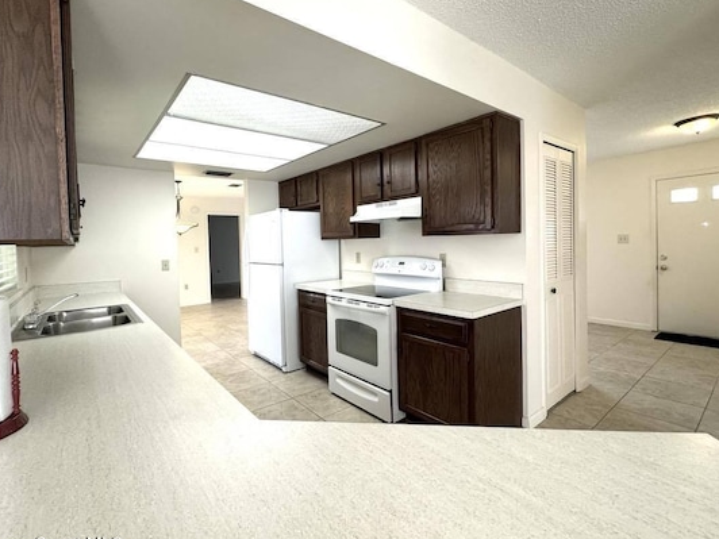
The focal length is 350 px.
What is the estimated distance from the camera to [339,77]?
154 cm

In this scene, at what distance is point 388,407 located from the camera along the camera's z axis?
2476 mm

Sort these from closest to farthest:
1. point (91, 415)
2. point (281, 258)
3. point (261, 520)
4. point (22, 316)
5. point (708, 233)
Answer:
point (261, 520) → point (91, 415) → point (22, 316) → point (281, 258) → point (708, 233)

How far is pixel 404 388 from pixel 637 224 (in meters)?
4.31

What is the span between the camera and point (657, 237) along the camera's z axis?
4.60m

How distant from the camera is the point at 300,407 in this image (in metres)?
2.78

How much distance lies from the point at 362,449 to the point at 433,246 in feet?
7.60

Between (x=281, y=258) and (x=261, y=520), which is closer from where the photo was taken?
(x=261, y=520)

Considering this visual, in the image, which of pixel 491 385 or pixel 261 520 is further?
pixel 491 385

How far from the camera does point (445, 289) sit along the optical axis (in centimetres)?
281

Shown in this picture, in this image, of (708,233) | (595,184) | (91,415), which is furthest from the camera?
(595,184)

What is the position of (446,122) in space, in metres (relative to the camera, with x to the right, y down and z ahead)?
(0.56, -0.96, 2.25)

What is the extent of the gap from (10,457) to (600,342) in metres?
5.12

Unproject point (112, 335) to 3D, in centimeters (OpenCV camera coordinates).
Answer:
(-118, 31, 166)

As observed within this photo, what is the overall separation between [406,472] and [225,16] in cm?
138

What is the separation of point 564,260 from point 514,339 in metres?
0.86

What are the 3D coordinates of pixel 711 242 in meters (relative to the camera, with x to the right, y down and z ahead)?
(4.08, -0.33, 4.23)

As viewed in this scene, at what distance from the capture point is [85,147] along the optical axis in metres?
2.42

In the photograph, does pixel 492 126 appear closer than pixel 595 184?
Yes

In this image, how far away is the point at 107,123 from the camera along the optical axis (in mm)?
1964

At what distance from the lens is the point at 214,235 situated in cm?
1009

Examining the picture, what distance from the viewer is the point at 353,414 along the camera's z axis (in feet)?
8.80

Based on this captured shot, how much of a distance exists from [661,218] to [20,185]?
594cm
